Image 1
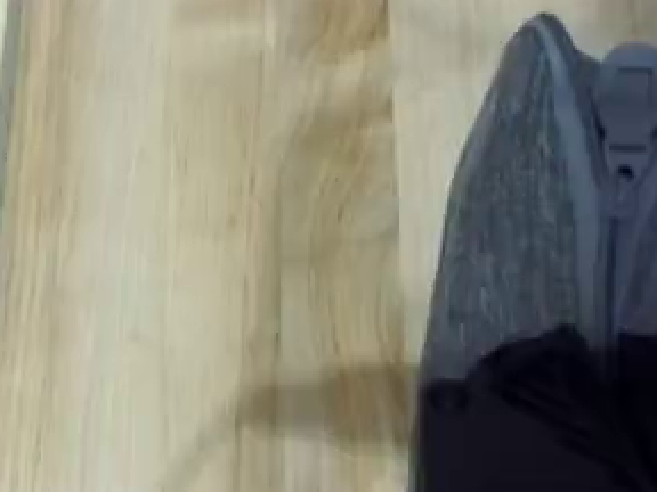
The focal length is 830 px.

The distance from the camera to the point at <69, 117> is 35.6 cm.
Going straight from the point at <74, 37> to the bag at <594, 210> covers 25.7 cm.
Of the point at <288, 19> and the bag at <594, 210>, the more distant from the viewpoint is the point at <288, 19>.
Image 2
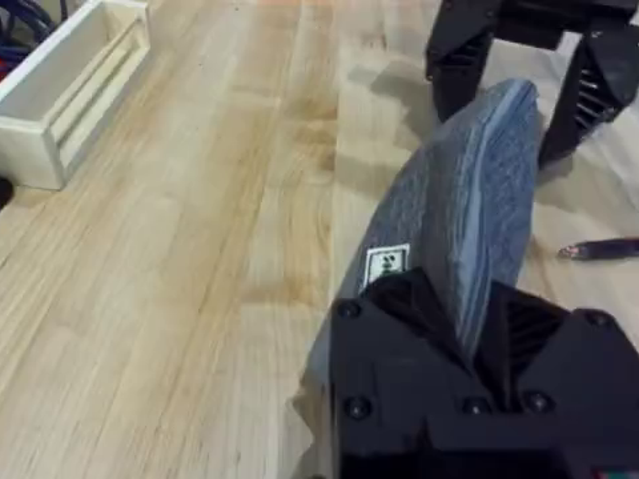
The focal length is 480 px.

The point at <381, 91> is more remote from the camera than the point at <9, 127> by 16.2 cm.
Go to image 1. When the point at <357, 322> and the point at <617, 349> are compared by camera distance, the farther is the point at <357, 322>.
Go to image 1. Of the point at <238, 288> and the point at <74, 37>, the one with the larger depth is the point at <74, 37>.
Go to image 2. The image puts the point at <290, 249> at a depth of 28.5 cm.
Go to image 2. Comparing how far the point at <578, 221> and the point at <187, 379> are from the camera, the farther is the point at <578, 221>.
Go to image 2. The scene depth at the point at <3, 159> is 27.7 cm.
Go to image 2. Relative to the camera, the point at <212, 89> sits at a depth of 39.1 cm.
